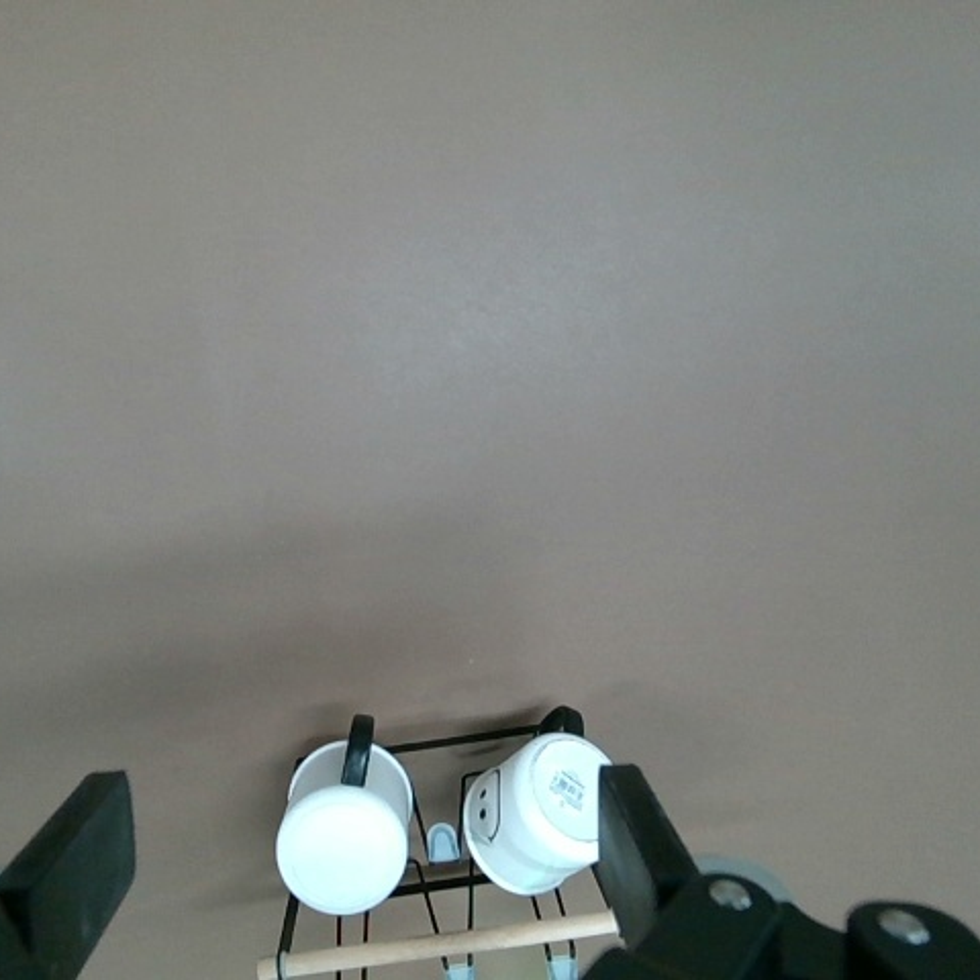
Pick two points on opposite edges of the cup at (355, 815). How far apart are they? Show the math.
Actual size ≈ 8.4 cm
Endpoints: (287, 809), (409, 820)
Size in the image = √((409 − 287)² + (820 − 809)²) = 122 px
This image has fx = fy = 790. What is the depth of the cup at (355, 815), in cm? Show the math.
Depth = focal length × actual size ÷ size in the image = 790 × 8.4 ÷ 122 = 54.4 cm
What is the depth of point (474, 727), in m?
0.66
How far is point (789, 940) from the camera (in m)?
0.10
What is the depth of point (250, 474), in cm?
63.0
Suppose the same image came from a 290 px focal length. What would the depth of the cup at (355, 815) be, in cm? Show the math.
Depth = focal length × actual size ÷ size in the image = 290 × 8.4 ÷ 122 = 20.0 cm
